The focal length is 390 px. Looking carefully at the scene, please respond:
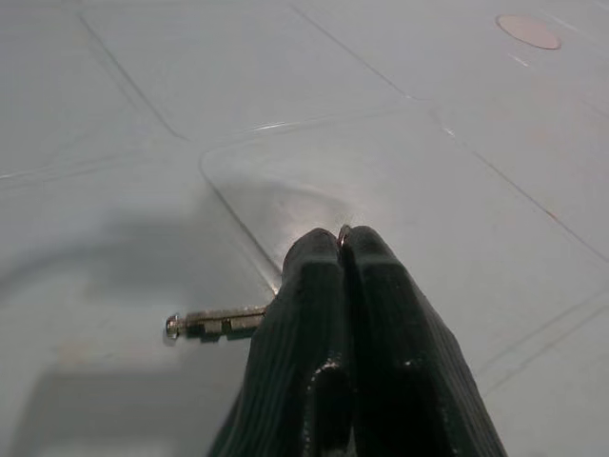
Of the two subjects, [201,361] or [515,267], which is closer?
[201,361]

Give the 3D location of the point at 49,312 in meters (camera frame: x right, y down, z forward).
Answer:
(-0.060, 0.021, 0.091)

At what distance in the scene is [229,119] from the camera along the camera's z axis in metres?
0.145

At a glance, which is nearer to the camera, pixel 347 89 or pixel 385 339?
pixel 385 339

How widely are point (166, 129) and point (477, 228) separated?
0.114m

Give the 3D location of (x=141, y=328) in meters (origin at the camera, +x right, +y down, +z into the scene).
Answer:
(-0.039, 0.025, 0.092)

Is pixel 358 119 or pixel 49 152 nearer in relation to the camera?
pixel 49 152

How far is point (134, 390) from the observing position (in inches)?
3.29

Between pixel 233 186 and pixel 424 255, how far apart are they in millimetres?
65

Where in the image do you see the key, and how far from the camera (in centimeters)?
[214,325], 9.5 centimeters

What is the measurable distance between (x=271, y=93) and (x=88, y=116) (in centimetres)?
6.9

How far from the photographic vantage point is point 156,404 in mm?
82

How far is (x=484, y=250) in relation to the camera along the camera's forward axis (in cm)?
12.8

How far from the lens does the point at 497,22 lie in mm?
266

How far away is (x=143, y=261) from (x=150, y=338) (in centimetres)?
2.2

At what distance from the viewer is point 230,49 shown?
176 millimetres

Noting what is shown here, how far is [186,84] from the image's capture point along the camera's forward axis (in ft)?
0.506

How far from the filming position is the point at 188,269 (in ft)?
0.341
